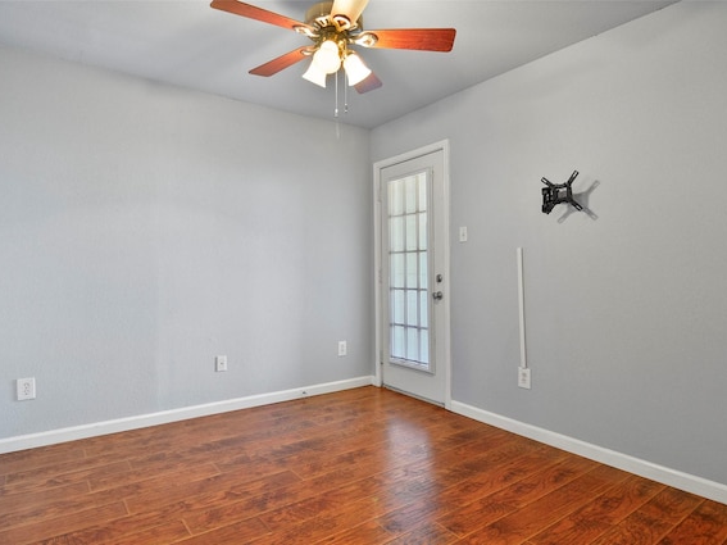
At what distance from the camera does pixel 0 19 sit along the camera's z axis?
2.28 m

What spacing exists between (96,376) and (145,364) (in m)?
0.29

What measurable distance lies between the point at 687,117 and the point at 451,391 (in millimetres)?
2237

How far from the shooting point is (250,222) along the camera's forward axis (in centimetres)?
349

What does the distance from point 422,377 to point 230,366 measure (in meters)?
1.54

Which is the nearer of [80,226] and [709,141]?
[709,141]

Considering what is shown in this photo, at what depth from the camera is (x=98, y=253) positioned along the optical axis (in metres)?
2.83

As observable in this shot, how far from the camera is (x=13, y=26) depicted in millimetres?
2344

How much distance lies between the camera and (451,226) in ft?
11.0

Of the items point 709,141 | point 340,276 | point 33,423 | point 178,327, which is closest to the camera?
point 709,141

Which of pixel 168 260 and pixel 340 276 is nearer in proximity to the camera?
pixel 168 260

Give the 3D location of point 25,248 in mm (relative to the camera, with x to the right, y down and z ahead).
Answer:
(-2046, -147, 2605)

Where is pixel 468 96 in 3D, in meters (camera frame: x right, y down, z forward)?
(0.77, -1.29, 3.24)

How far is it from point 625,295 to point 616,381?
478mm

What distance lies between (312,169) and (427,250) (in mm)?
1236

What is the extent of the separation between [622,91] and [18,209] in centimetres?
355

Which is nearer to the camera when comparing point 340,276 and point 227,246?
point 227,246

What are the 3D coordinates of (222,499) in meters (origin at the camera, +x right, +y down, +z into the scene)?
(-0.66, 1.07, 2.05)

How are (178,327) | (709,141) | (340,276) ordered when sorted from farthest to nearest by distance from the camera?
(340,276) → (178,327) → (709,141)

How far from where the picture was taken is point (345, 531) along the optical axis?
1793mm

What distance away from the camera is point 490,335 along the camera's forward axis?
3.09 metres

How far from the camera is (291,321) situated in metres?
3.69

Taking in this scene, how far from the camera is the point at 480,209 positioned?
317 cm
